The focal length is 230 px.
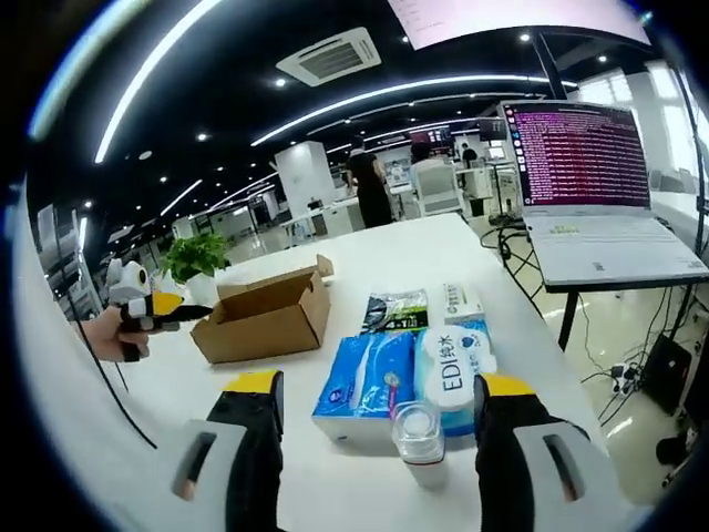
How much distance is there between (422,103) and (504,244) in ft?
18.231

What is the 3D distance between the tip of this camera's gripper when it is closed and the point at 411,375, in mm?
110

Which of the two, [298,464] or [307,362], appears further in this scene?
[307,362]

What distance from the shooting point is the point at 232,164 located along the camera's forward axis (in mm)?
4259

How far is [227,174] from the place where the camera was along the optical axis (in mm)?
4667

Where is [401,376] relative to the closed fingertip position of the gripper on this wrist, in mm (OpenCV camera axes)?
(18, 53, 94)

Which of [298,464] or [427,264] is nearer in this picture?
[298,464]

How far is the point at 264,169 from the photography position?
5.062 metres

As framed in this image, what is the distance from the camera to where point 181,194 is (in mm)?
3991

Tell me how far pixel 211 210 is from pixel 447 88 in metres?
6.272

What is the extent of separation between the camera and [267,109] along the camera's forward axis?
9.242 feet

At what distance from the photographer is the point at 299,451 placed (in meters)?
0.203

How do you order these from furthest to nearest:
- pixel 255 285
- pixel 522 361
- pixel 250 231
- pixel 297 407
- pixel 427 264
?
pixel 250 231 → pixel 255 285 → pixel 427 264 → pixel 297 407 → pixel 522 361

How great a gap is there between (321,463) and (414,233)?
837mm

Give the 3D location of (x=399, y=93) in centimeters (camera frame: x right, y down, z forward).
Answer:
(53.4, -364.4, 374.3)

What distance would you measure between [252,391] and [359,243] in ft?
3.017

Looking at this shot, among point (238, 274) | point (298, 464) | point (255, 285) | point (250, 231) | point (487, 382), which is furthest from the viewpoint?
point (250, 231)

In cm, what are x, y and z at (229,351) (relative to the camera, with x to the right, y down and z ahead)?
(-29.1, 16.4, 38.8)

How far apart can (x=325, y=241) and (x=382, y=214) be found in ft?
6.037

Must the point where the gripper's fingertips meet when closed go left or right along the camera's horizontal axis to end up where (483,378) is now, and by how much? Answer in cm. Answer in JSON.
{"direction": "right", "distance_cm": 4.1}

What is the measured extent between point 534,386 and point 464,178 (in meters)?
5.381

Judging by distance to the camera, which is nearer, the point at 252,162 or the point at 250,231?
the point at 252,162

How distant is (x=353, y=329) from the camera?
41.7cm

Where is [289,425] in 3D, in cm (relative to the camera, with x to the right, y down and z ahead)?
(-10.9, 20.0, 24.1)

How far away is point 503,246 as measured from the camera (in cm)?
44.6

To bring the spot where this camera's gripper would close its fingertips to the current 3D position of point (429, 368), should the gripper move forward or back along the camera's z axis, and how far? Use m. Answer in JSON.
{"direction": "forward", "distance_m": 0.088}

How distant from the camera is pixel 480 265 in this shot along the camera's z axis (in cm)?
50.9
